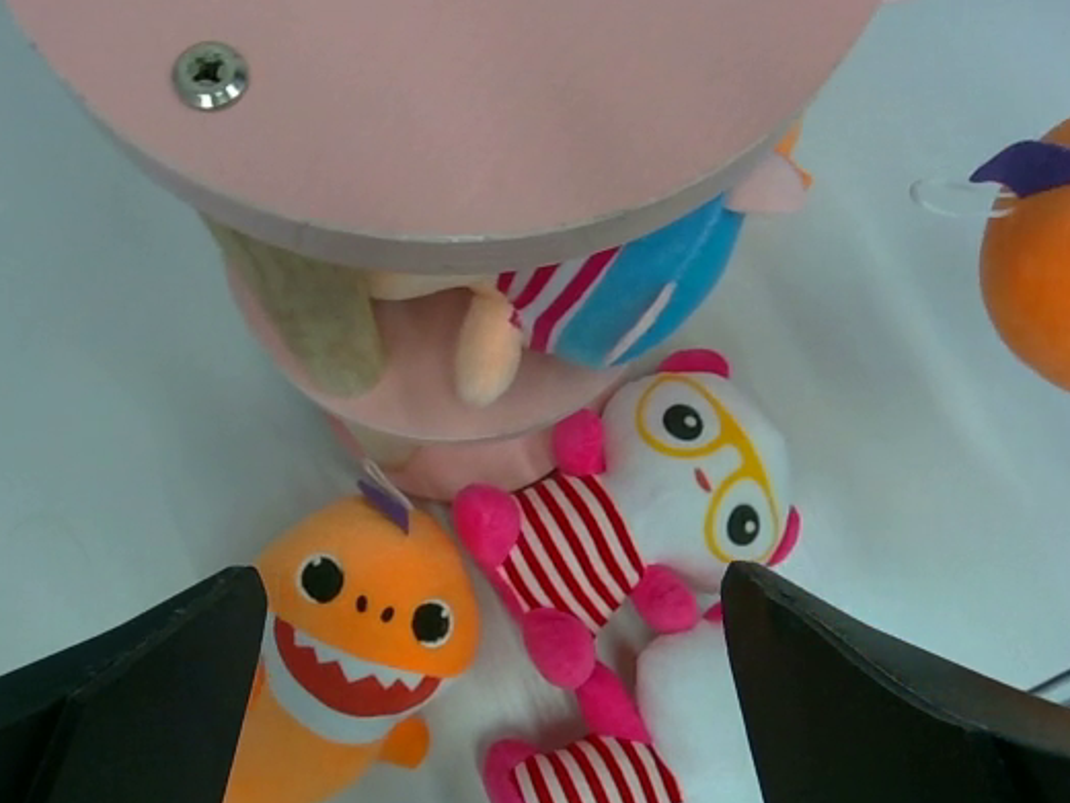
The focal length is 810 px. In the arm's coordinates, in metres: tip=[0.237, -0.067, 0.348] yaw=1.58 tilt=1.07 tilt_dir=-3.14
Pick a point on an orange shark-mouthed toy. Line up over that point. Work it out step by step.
Orange shark-mouthed toy: pixel (372, 594)
Spot straight below the gripper: (484, 628)
Offset right in the picture ≈ -0.054 m
Offset up in the picture ≈ 0.013 m
Picture right, in the arm's axes = (cos(yaw), sin(yaw)) = (cos(1.58), sin(1.58)) = (-0.009, 1.000)
Picture up, in the arm's axes = (-sin(yaw), cos(yaw)) = (-1.000, -0.009)
Move = offset right × picture right + offset up × picture up = -0.054 × (-0.009, 1.000) + 0.013 × (-1.000, -0.009) = (-0.013, -0.054) m
New position = tip + move = (0.237, -0.067) + (-0.013, -0.054) = (0.224, -0.121) m
Length of the move = √((-0.013)² + (-0.054)²) = 0.056 m
Lined up to begin with (within 0.02 m)? 0.056 ≥ 0.02, so no
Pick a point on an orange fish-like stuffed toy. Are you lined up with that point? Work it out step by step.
Orange fish-like stuffed toy: pixel (1056, 249)
Spot straight below the gripper: (484, 628)
Offset right in the picture ≈ 0.205 m
Offset up in the picture ≈ 0.130 m
Picture right, in the arm's axes = (cos(yaw), sin(yaw)) = (cos(1.58), sin(1.58)) = (-0.009, 1.000)
Picture up, in the arm's axes = (-sin(yaw), cos(yaw)) = (-1.000, -0.009)
Move = offset right × picture right + offset up × picture up = 0.205 × (-0.009, 1.000) + 0.130 × (-1.000, -0.009) = (-0.132, 0.204) m
New position = tip + move = (0.237, -0.067) + (-0.132, 0.204) = (0.105, 0.137) m
Length of the move = √((-0.132)² + 0.204²) = 0.243 m
Lined up (within 0.02 m)? 0.243 ≥ 0.02, so no
